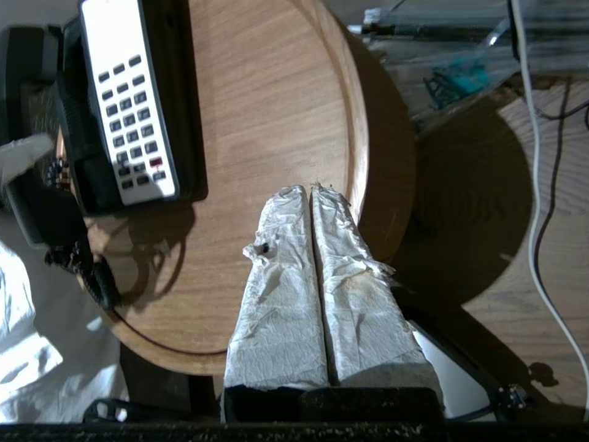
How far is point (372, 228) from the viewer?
12.62 inches

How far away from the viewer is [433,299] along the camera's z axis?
86.0 cm

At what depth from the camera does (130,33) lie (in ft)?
1.103

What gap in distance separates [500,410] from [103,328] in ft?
2.479

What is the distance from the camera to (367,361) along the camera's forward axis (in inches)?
2.83

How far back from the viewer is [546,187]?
0.746 meters

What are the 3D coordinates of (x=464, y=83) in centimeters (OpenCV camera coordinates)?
(28.3, -23.0, 67.3)

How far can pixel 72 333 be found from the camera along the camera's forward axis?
2.515 feet

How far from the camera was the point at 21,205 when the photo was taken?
32.1cm

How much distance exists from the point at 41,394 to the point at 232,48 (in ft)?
2.435

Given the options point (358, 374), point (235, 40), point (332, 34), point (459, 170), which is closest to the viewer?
point (358, 374)

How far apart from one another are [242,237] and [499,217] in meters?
0.624

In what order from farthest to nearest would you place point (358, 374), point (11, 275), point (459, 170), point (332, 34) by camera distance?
point (459, 170) > point (11, 275) > point (332, 34) > point (358, 374)

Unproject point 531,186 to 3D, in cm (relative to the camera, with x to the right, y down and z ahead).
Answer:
(44.3, -6.5, 75.6)

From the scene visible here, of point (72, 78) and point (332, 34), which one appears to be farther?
point (72, 78)

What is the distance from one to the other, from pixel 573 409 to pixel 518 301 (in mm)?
220

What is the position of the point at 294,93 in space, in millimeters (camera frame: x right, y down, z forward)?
(-1, -102, 316)

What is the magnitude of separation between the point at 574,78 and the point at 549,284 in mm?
373

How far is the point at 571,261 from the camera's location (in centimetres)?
73.8

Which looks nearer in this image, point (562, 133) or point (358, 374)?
point (358, 374)

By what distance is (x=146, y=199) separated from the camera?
0.366 metres

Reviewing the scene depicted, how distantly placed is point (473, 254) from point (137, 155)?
2.279 ft

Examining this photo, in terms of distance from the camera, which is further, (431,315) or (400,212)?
(431,315)
